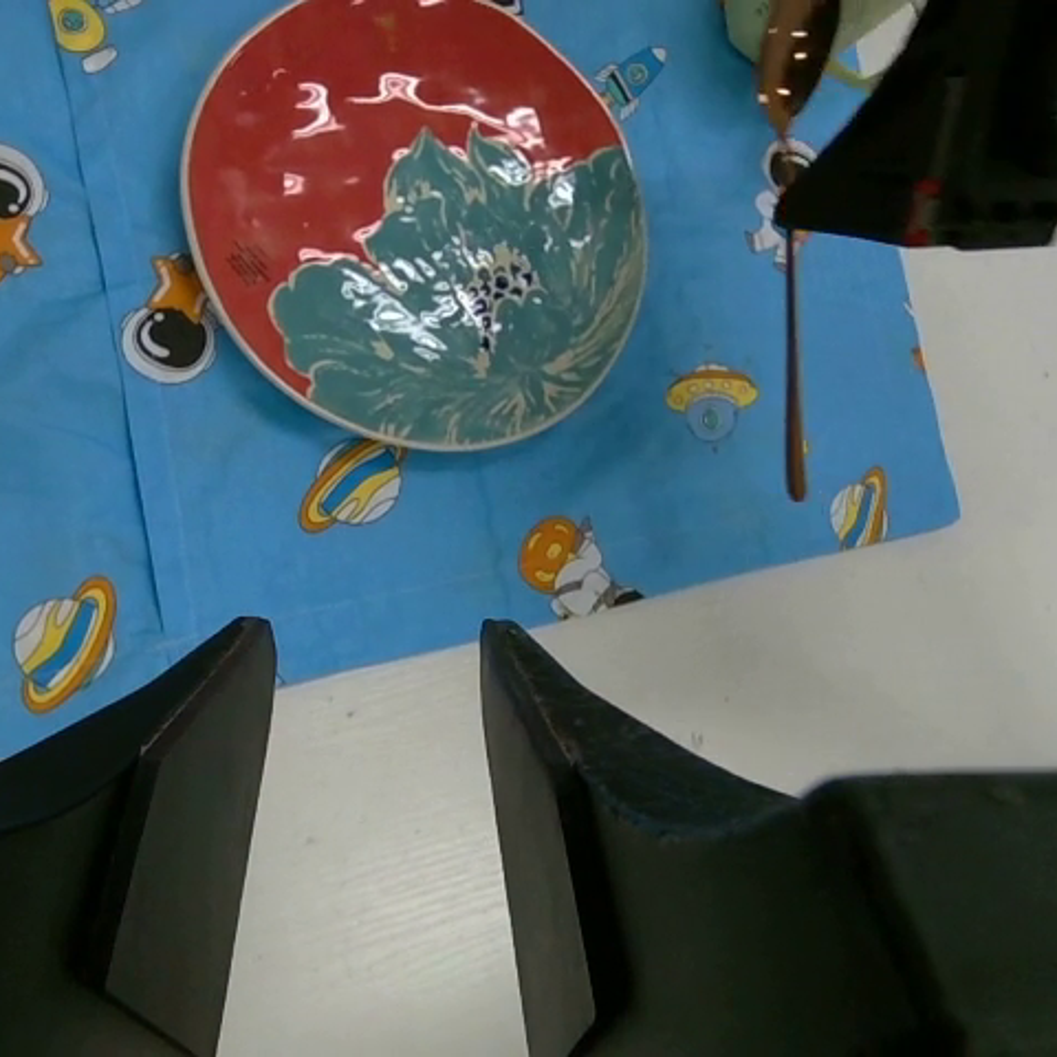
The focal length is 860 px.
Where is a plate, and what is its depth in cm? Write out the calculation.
Position in the image: (415, 203)
Opposite edges: (188, 225), (644, 225)
Size in pixels = 644 - 188 = 456 px
Physical size: about 21.3 cm
Distance from the camera = focal length * physical size / size in pixels = 860 * 21.3 / 456 = 40.2 cm
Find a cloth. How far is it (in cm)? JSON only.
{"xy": [53, 478], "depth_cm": 34.9}
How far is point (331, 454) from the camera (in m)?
0.382
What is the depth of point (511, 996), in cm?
38.9
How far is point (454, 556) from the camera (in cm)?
39.6
